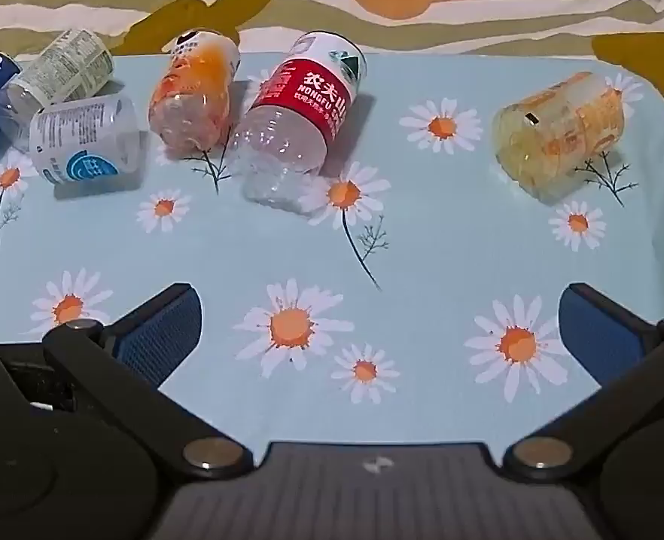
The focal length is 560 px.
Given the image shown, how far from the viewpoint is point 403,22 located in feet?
2.480

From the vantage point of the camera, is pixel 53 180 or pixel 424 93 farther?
pixel 424 93

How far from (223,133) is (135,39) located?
20.93 inches

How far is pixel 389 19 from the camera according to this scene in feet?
2.488

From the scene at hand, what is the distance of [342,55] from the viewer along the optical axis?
37.7 cm

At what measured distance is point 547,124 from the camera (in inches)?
12.77

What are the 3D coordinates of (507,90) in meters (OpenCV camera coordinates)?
(0.141, -0.142, 0.420)

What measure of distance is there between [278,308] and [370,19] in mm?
570

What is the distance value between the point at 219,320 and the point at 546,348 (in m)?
0.194

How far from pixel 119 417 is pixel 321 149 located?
306mm

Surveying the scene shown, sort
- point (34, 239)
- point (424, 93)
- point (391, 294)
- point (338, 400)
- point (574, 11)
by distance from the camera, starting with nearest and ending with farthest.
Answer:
point (338, 400)
point (391, 294)
point (34, 239)
point (424, 93)
point (574, 11)

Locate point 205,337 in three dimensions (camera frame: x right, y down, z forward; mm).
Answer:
(-76, 42, 333)

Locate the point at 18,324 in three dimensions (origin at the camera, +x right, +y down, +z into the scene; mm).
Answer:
(-215, 46, 344)

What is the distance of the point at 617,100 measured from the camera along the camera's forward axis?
0.335m

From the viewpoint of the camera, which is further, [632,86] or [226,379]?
[632,86]

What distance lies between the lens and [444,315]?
1.079 ft

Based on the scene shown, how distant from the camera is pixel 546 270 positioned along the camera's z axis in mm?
337

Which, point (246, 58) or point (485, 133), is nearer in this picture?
point (485, 133)

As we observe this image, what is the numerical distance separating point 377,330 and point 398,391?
0.040 meters

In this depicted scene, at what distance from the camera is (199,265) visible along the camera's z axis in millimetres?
359

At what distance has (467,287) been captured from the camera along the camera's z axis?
33.7 centimetres

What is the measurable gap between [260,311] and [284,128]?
114 mm

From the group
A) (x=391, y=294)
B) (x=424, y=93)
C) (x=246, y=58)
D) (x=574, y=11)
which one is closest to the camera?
(x=391, y=294)
